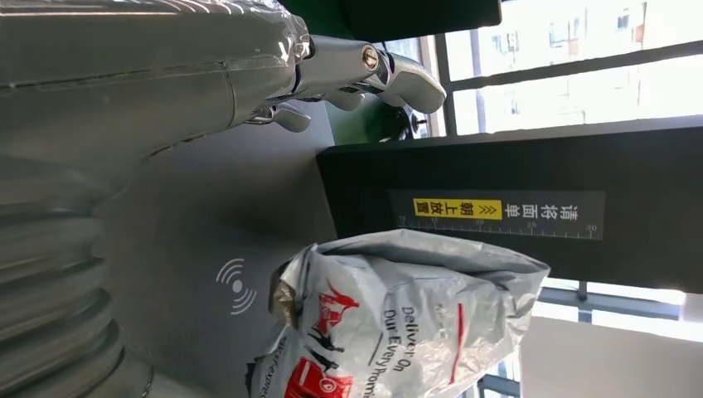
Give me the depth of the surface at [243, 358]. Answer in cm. 33
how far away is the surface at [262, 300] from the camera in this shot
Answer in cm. 35
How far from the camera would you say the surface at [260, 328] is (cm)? 35
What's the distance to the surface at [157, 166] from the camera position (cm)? 27
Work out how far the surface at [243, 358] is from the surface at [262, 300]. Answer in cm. 5
